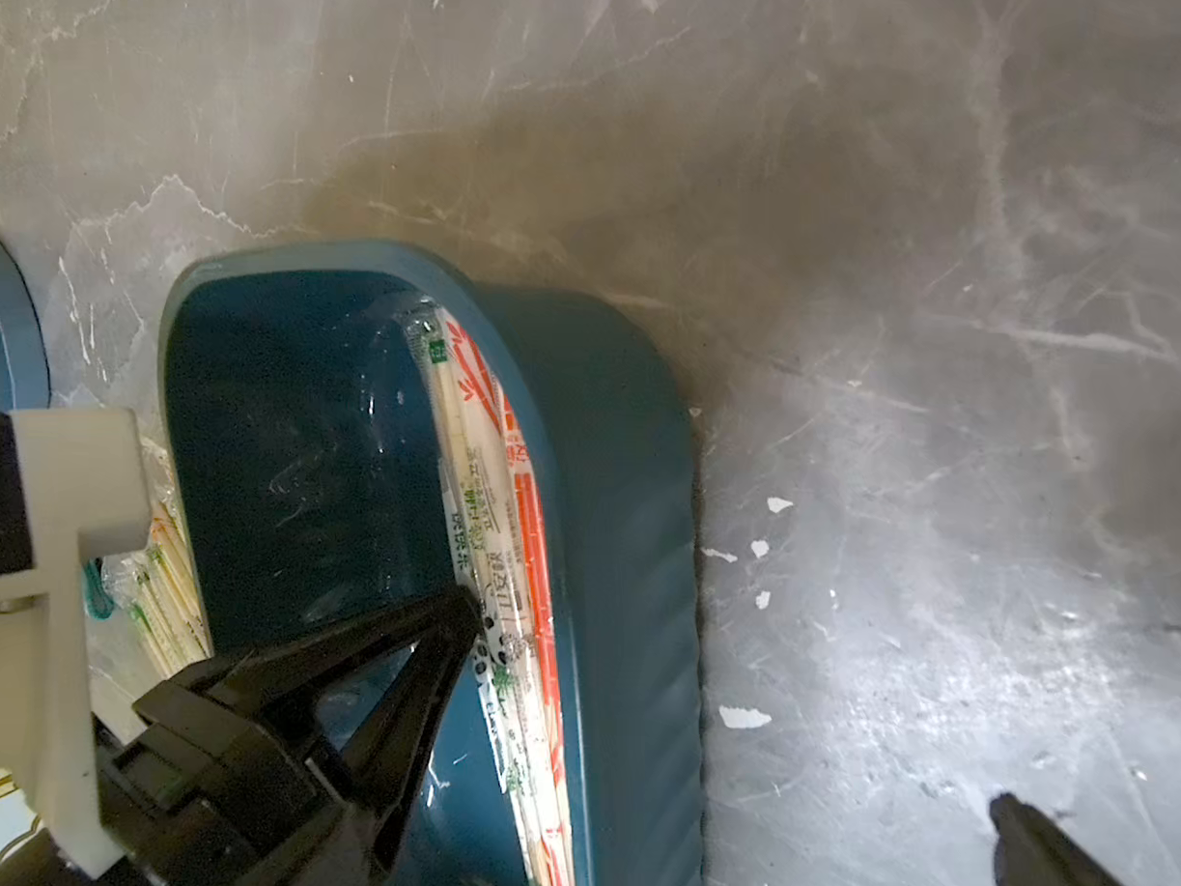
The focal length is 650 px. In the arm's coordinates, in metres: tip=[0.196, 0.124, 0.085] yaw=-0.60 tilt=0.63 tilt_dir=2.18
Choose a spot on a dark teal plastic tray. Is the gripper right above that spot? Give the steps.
Dark teal plastic tray: pixel (294, 393)
Going straight down, the gripper lands at: (846, 612)
Gap right in the image ≈ -0.189 m
Gap up in the image ≈ 0.039 m
Image right, in the arm's axes = (cos(yaw), sin(yaw)) = (cos(-0.60), sin(-0.60)) = (0.825, -0.565)
Image up, in the arm's axes = (-sin(yaw), cos(yaw)) = (0.565, 0.825)
Move = gap right × image right + gap up × image up = -0.189 × (0.825, -0.565) + 0.039 × (0.565, 0.825) = (-0.134, 0.139) m
Goal = tip + move = (0.196, 0.124) + (-0.134, 0.139) = (0.062, 0.263) m
Distance to move = √((-0.134)² + 0.139²) = 0.193 m
Lined up (within 0.02 m)? 0.193 ≥ 0.02, so no
